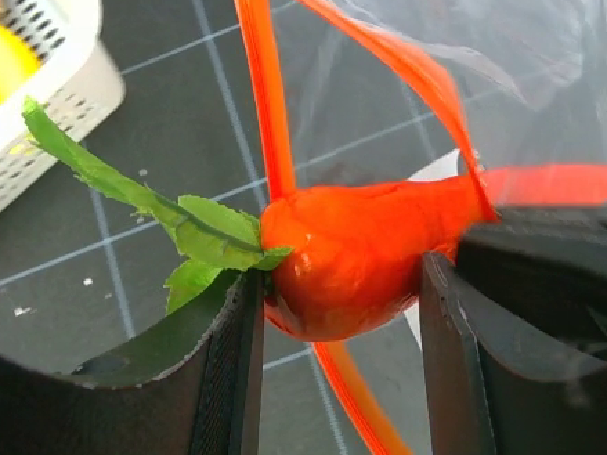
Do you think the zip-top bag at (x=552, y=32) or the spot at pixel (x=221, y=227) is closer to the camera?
The spot at pixel (x=221, y=227) is the nearer one.
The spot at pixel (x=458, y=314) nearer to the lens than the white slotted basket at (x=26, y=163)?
yes
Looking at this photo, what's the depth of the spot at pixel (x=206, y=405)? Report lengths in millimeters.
Roughly 83 millimeters.
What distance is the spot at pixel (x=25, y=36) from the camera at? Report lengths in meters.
The camera is 0.390 meters from the spot at pixel (x=25, y=36).
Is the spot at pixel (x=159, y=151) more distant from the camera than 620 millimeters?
no
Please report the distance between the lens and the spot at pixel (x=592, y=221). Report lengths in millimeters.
I'd estimate 97 millimeters.
